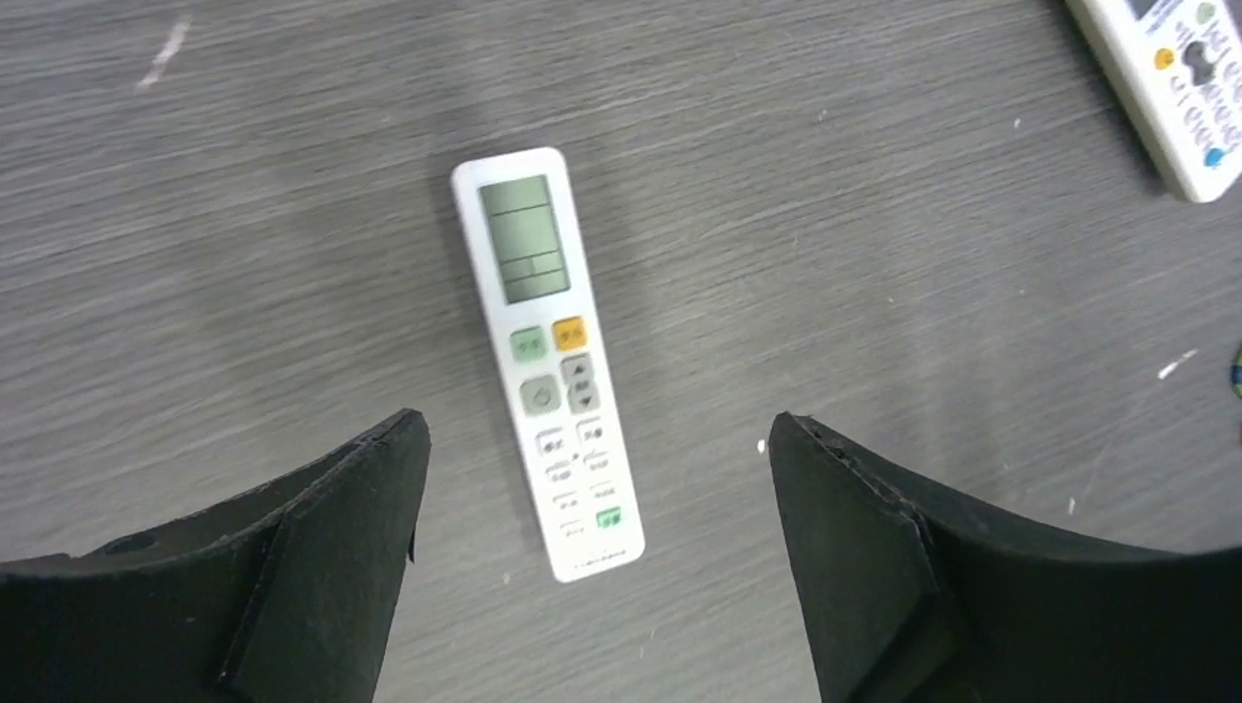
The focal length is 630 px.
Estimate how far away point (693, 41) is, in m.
0.222
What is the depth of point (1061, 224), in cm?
28.3
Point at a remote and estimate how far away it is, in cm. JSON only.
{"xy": [547, 359], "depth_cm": 21.0}
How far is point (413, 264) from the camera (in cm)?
21.2
